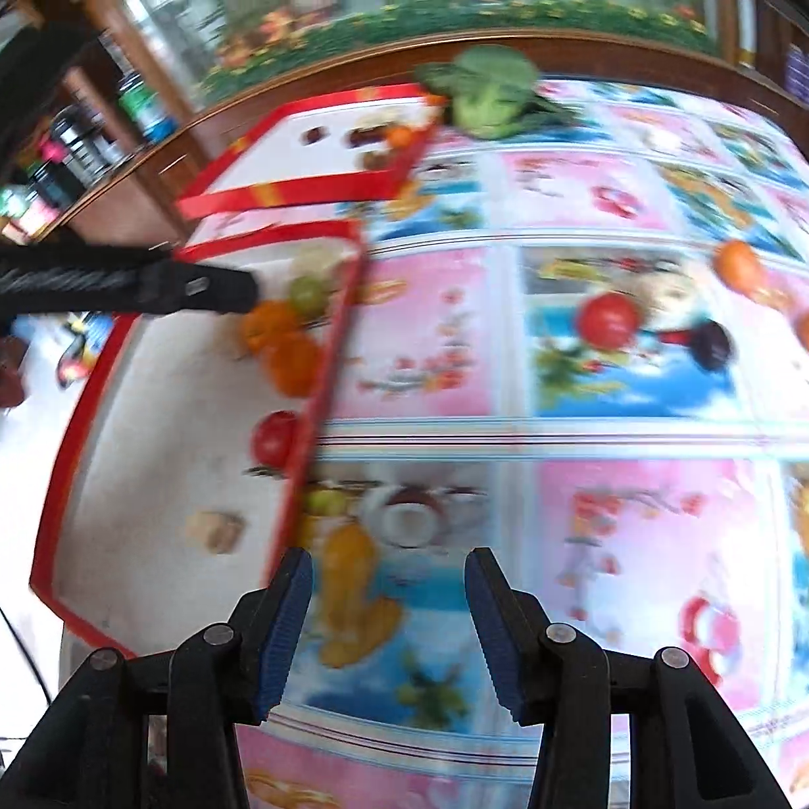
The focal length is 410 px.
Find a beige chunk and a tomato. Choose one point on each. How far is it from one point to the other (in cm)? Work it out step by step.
Beige chunk: pixel (216, 529), depth ~ 18.7 cm
Tomato: pixel (274, 435), depth ~ 19.4 cm
Gap in the image plane ~ 5.6 cm
Depth gap = 19.4 - 18.7 = 0.7 cm
Total distance = sqrt(gap in the image plane**2 + depth gap**2) = sqrt(5.6**2 + 0.7**2) = 5.6 cm
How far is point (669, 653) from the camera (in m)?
0.063
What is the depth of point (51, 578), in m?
0.213
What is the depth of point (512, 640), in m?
0.075
